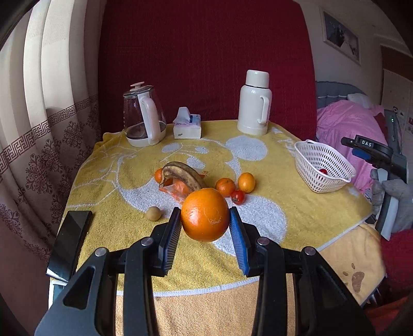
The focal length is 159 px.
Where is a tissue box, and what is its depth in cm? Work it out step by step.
Pixel: (187, 125)
Opposite edges: (173, 123), (201, 123)
Size in pixels = 201 - 173 = 28 px
Actual size ≈ 9.2 cm
Distance from the camera = focal length * actual size / size in pixels = 159 * 9.2 / 28 = 52.2 cm
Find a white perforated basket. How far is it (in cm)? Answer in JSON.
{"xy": [313, 157], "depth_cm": 39.6}
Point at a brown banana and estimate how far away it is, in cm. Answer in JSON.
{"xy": [185, 174], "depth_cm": 27.4}
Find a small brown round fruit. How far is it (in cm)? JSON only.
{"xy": [154, 213], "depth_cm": 26.3}
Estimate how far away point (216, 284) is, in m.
0.177
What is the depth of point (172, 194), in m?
0.310
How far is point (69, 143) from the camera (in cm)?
55.9
